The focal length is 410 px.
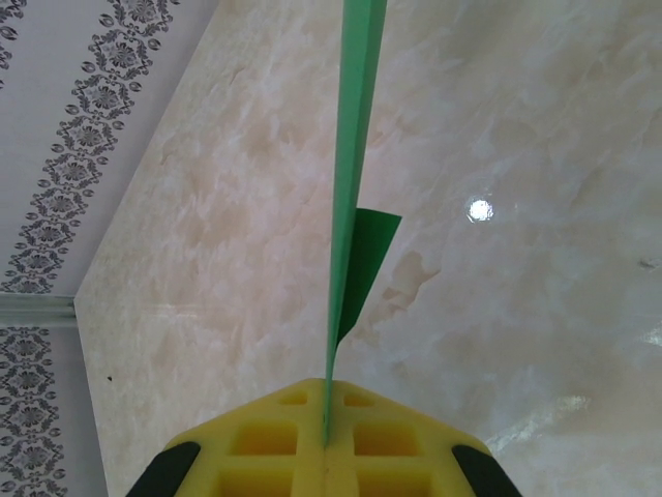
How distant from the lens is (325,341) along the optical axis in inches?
12.17

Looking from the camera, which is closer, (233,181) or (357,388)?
(357,388)

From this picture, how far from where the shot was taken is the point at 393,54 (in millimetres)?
294

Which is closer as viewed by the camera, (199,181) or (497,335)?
(497,335)

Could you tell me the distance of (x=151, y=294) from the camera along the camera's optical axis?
50.9 centimetres

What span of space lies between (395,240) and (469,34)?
13.9cm

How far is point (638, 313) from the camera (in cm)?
18.5

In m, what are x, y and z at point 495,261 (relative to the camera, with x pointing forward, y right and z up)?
(0.230, 0.097, -0.005)

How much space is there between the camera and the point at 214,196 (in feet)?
1.423

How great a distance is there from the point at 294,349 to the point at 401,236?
0.130m

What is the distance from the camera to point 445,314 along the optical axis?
0.247 m

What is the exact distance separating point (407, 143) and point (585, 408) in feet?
0.610

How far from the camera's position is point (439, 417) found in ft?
0.796

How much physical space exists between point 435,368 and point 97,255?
0.600m

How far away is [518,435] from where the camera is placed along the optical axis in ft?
0.696

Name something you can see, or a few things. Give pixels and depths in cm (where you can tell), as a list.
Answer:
- marble table (538, 156): 22.2 cm
- folded green paper (352, 156)

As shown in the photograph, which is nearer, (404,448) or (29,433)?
(404,448)

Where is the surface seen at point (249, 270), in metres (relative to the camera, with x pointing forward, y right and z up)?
(0.379, -0.069, -0.017)
